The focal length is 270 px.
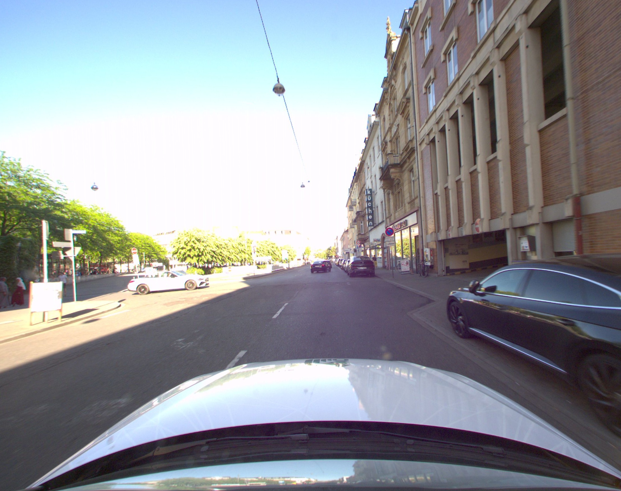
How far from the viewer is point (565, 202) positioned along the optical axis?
671 cm

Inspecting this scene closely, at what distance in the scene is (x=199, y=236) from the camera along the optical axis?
38.9 meters

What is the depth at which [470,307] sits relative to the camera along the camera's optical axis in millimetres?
4343

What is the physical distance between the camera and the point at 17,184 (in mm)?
31397

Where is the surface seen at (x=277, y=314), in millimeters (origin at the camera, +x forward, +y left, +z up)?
(7612, 903, -1938)

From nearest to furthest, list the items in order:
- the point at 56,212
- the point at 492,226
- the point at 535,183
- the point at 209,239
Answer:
the point at 535,183, the point at 492,226, the point at 56,212, the point at 209,239

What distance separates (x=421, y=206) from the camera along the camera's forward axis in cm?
1737

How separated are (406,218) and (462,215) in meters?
8.04

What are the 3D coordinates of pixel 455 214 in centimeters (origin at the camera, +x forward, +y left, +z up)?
(1311, -717, 148)

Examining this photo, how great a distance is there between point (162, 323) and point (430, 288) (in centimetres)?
1001

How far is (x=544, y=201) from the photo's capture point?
25.8 feet

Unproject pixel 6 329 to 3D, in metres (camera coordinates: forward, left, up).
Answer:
(8.22, 8.79, -2.43)

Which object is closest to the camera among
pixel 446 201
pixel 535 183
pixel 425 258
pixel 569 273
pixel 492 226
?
pixel 569 273

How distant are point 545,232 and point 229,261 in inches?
2124

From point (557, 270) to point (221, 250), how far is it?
50850 millimetres

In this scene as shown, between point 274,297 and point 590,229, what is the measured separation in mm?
9958

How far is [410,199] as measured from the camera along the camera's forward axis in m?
20.2

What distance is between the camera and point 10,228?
102ft

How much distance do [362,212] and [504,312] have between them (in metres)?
42.5

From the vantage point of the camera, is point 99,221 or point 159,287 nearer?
point 159,287

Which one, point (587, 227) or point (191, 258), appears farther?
point (191, 258)

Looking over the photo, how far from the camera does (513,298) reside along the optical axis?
3.36 m

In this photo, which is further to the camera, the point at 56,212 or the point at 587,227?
the point at 56,212
